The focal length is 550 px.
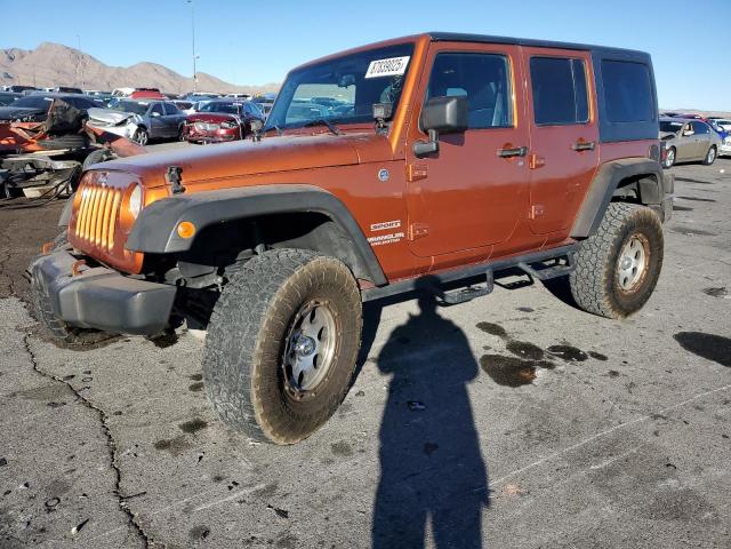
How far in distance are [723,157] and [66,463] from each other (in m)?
26.5

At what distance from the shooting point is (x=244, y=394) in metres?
2.51

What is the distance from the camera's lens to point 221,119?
18.4 meters

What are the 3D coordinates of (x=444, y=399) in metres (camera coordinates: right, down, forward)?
(0.47, 0.74, 3.27)

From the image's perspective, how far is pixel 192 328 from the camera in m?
3.33

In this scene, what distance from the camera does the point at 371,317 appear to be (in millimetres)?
4637

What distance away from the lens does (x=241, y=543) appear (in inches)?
84.1

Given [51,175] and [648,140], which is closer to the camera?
[648,140]

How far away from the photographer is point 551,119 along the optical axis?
3.90 m

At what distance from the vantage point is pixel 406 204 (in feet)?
10.4

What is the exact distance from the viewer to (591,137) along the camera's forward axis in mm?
4152

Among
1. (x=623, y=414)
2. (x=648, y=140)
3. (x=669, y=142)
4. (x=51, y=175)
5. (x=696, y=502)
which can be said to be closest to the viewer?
(x=696, y=502)

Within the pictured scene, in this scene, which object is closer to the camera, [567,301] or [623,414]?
[623,414]

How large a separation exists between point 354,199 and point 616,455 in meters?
1.83

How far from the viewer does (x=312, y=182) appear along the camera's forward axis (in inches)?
110

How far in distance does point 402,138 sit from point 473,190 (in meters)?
0.61

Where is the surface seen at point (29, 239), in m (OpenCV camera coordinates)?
(-4.23, -0.44, 6.98)

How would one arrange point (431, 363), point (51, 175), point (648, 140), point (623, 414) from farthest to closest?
point (51, 175), point (648, 140), point (431, 363), point (623, 414)

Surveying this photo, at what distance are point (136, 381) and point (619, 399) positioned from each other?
2939 millimetres

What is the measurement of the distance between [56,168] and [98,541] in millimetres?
9033

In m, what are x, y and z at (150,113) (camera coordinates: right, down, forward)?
(-7.89, -5.88, 20.31)

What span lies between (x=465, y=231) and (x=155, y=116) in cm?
1949

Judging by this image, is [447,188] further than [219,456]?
Yes
